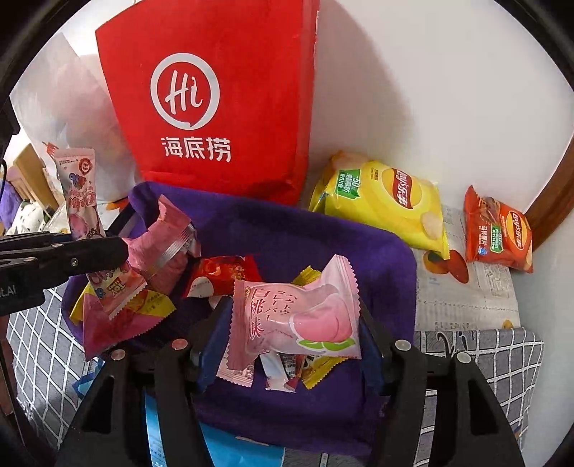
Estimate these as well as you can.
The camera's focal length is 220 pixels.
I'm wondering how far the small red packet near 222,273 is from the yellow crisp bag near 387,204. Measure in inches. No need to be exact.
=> 8 in
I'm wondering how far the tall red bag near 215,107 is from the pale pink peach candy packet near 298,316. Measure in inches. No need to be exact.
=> 7 in
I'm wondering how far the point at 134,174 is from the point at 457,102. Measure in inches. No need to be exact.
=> 18 in
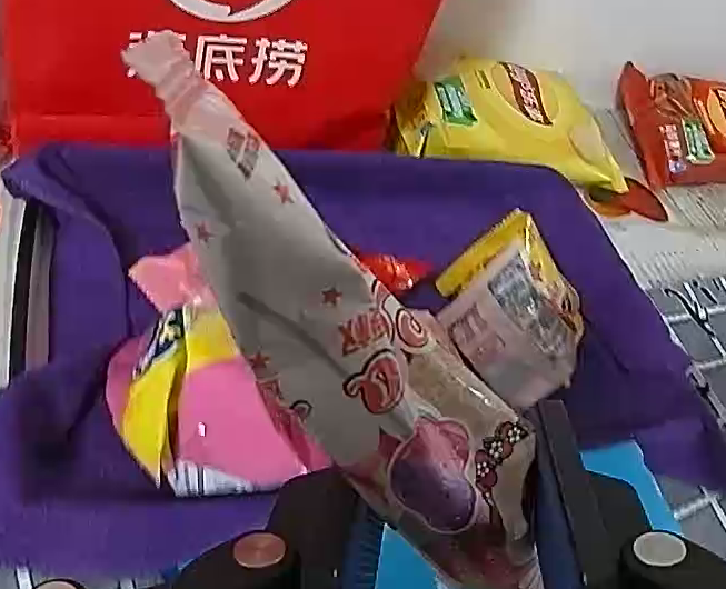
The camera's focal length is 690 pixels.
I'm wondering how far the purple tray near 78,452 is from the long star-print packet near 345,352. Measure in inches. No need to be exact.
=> 9 in
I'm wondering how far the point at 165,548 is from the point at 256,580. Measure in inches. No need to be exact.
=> 7 in
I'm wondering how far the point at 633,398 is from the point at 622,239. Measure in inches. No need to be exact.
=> 6 in
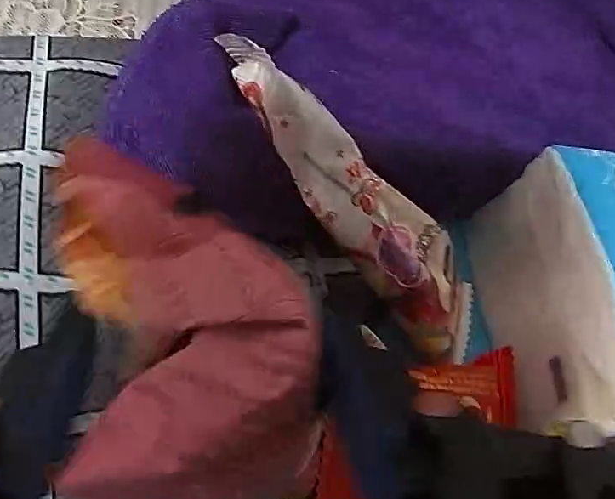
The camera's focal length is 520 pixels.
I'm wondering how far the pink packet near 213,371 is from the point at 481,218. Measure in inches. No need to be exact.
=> 5 in
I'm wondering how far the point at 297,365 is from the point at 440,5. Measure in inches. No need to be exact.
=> 10 in
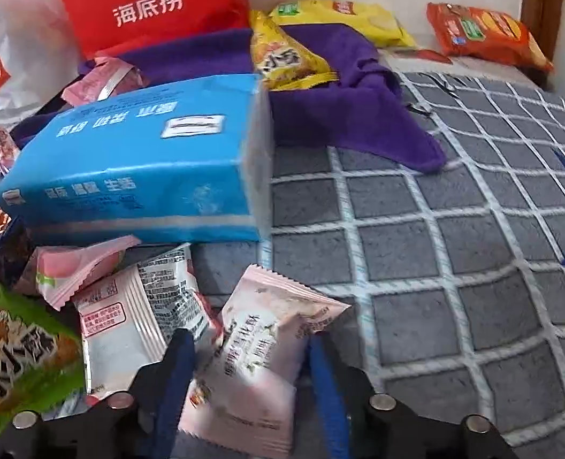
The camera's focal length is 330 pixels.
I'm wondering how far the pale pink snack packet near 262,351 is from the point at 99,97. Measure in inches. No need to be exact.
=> 10 in
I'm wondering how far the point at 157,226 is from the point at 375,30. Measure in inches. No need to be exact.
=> 14 in
